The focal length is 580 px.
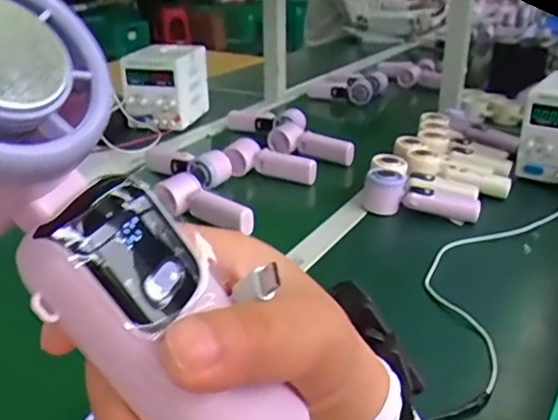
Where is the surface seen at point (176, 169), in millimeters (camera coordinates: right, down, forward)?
(-178, -71, 1005)

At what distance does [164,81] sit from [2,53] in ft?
3.709

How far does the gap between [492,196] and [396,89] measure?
0.908 metres

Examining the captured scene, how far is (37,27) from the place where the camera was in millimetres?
138

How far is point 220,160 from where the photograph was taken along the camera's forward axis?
38.58 inches

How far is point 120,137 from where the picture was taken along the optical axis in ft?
4.208

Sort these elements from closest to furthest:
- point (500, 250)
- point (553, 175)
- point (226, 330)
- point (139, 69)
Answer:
point (226, 330), point (500, 250), point (553, 175), point (139, 69)

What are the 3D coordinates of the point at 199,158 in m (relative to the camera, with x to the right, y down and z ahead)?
(-0.131, -0.085, 0.956)

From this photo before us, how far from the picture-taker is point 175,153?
0.993 meters

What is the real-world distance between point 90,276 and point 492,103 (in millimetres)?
1282

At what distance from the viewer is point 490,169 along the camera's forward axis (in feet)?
3.179

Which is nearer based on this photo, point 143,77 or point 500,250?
point 500,250

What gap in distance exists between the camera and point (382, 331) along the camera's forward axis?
0.932ft

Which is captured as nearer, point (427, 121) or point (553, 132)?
point (553, 132)

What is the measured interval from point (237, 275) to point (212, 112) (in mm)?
1288

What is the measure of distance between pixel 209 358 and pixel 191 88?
122.9 cm

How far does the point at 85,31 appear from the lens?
0.494 ft

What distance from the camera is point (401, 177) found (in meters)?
0.873

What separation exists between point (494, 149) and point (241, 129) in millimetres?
536

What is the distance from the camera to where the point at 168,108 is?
1244 mm

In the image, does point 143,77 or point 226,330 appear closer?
point 226,330

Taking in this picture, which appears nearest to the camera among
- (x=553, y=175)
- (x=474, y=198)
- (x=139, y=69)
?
(x=474, y=198)

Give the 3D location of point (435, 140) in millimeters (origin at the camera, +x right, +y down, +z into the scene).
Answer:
(279, -125, 1031)
